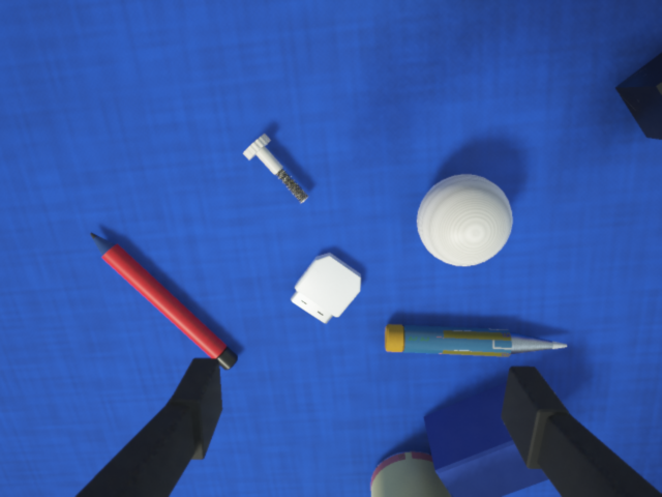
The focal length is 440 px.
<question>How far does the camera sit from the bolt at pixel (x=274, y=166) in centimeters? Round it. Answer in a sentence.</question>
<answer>Judging by eye, the bolt at pixel (x=274, y=166) is 22 cm from the camera.</answer>
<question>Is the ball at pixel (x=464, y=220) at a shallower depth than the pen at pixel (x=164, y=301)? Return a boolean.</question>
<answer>true</answer>
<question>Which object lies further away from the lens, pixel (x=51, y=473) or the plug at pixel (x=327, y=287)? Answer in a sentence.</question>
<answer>Between pixel (x=51, y=473) and the plug at pixel (x=327, y=287), the object deeper in the scene is pixel (x=51, y=473).</answer>
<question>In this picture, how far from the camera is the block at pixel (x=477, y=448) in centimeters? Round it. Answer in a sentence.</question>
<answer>The distance between the lens and the block at pixel (x=477, y=448) is 23 cm.</answer>
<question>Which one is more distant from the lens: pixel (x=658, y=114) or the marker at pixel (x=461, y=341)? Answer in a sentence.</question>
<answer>Out of pixel (x=658, y=114) and the marker at pixel (x=461, y=341), the one further from the camera is the marker at pixel (x=461, y=341).</answer>
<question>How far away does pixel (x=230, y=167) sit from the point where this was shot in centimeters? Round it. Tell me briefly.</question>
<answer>The z-distance from the camera to pixel (x=230, y=167) is 23 cm.</answer>
